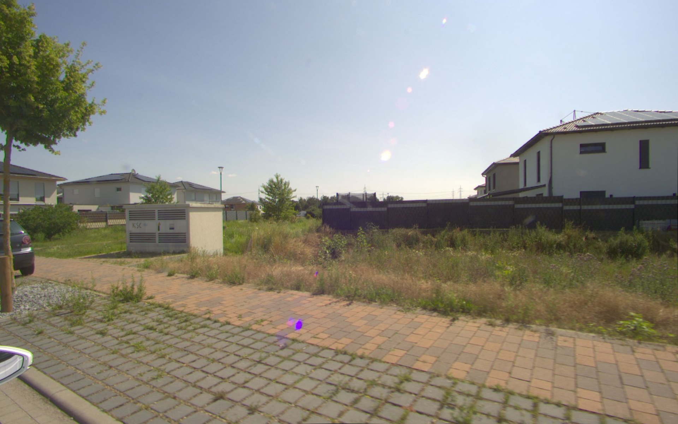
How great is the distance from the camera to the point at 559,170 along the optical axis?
22942 millimetres

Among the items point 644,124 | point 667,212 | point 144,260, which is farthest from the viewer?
point 644,124

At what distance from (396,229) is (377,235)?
1483 mm

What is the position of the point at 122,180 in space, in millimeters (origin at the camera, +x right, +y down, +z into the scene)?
(-29677, -5004, 47496)

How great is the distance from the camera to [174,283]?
7.07 m

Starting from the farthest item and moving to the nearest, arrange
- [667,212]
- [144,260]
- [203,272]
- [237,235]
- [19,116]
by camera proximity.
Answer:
[667,212] → [237,235] → [144,260] → [203,272] → [19,116]

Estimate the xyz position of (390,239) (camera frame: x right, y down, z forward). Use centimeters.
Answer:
(275, 111, 1887)

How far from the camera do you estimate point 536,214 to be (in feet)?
66.3

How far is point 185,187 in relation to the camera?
62.0 m

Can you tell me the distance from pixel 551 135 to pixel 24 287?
26.4m

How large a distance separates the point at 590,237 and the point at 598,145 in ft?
26.4

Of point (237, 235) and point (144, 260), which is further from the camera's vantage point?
point (237, 235)

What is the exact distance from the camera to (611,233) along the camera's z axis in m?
18.6

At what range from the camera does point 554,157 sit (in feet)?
75.6

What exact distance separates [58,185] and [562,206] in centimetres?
5074

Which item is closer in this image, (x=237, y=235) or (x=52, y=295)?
(x=52, y=295)

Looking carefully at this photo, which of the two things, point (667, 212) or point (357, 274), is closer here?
point (357, 274)

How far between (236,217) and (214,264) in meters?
42.0

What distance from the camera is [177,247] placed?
40.8ft

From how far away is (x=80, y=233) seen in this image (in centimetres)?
2311

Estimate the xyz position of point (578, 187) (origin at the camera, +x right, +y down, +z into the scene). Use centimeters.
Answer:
(1563, -192, 2264)

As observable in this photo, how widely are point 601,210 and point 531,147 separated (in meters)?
9.20

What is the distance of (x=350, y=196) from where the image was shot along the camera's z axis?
78.1 feet
